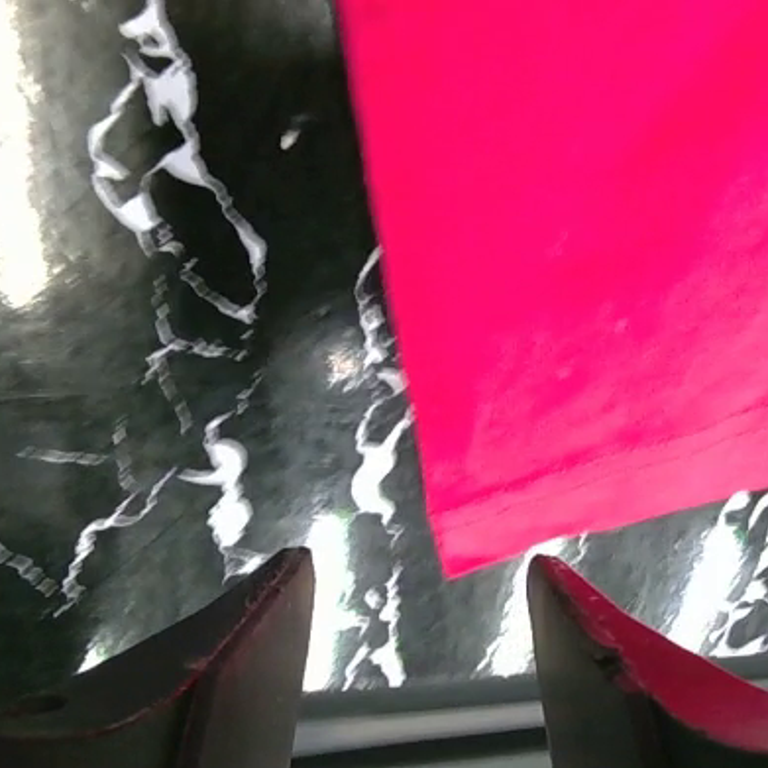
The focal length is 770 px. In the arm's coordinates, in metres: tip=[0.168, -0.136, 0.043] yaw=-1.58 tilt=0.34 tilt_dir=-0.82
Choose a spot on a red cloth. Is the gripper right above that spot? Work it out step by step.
Red cloth: pixel (715, 246)
Spot straight below the gripper: (382, 468)
Offset right in the picture ≈ 0.071 m
Offset up in the picture ≈ 0.049 m
Picture right, in the arm's axes = (cos(yaw), sin(yaw)) = (cos(-1.58), sin(-1.58)) = (-0.009, -1.000)
Picture up, in the arm's axes = (-sin(yaw), cos(yaw)) = (1.000, -0.009)
Move = offset right × picture right + offset up × picture up = 0.071 × (-0.009, -1.000) + 0.049 × (1.000, -0.009) = (0.048, -0.071) m
Goal = tip + move = (0.168, -0.136) + (0.048, -0.071) = (0.216, -0.207) m
Length of the move = √(0.048² + (-0.071)²) = 0.086 m
Lined up (within 0.02 m)? 0.086 ≥ 0.02, so no
